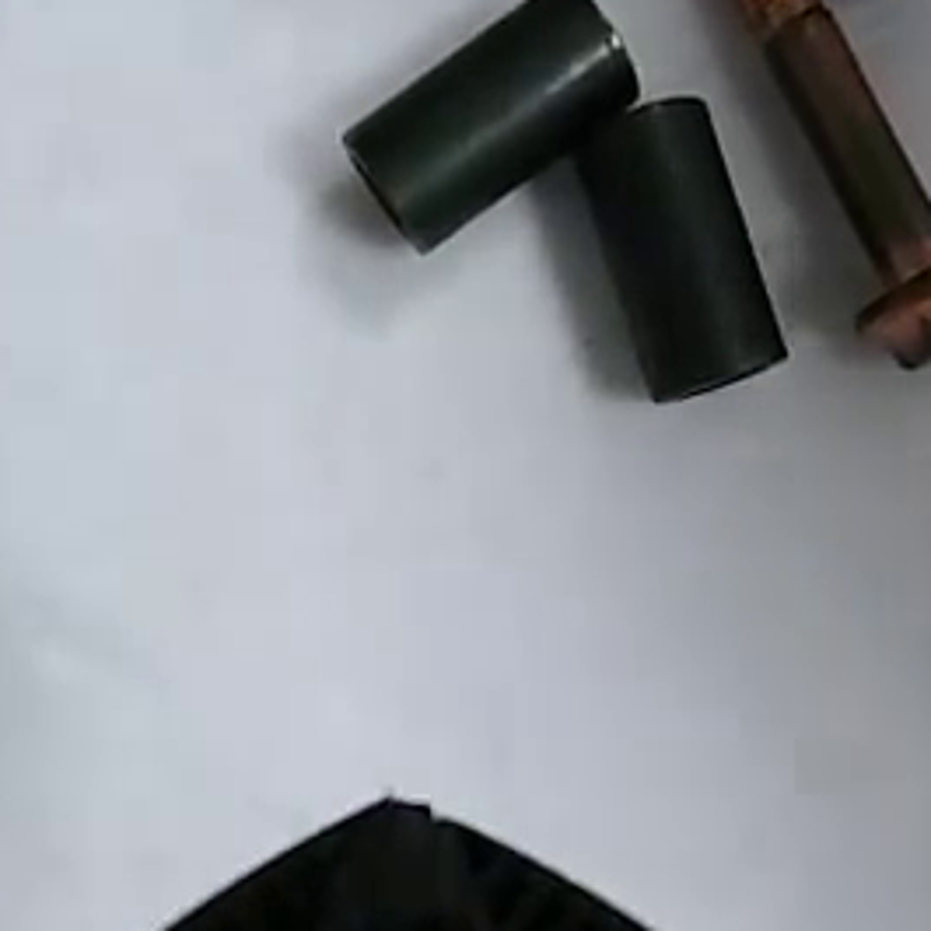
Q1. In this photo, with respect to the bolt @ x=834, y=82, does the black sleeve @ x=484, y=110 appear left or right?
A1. left

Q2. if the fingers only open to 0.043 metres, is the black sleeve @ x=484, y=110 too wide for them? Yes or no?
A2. no

